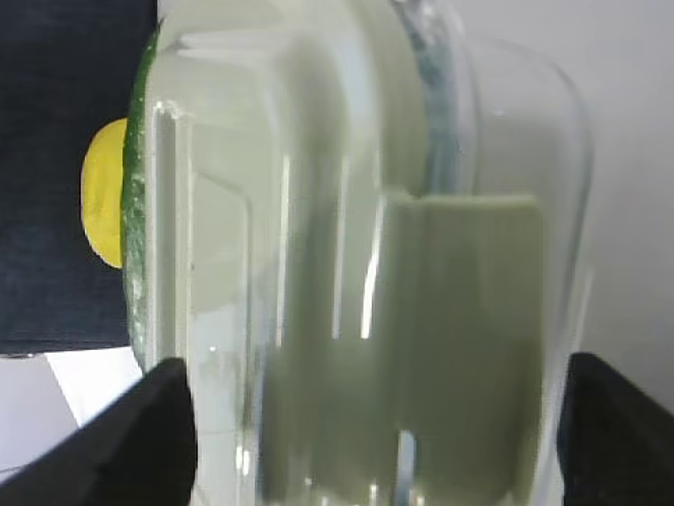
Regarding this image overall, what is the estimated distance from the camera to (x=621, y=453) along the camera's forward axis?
92 mm

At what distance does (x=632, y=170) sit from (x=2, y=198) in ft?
0.934

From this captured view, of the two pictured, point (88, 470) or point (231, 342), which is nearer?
point (88, 470)

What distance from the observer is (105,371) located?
51.3cm

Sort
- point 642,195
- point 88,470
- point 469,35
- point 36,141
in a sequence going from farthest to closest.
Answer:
point 36,141, point 469,35, point 642,195, point 88,470

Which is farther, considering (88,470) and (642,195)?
(642,195)

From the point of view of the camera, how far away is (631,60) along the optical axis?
114 millimetres

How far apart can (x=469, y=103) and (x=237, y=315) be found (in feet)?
0.193

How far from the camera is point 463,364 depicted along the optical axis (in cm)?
9.3

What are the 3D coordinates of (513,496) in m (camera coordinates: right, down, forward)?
(0.027, 0.038, 0.105)

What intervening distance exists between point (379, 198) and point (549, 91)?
0.188 feet

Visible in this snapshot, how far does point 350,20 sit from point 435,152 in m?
0.021

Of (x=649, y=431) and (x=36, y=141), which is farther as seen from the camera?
(x=36, y=141)

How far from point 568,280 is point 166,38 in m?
0.096

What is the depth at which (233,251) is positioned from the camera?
0.403 ft

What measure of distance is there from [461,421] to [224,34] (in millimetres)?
75

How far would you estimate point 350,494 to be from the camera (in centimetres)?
9.8

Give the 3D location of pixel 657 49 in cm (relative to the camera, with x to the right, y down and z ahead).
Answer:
(5.2, -3.3, 11.0)

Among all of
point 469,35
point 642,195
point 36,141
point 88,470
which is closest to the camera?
point 88,470

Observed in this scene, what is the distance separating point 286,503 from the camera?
0.354 feet

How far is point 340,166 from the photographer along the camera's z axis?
0.295 ft

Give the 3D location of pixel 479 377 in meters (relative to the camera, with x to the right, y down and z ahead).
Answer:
(0.020, 0.017, 0.094)

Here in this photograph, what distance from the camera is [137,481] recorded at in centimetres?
9.7
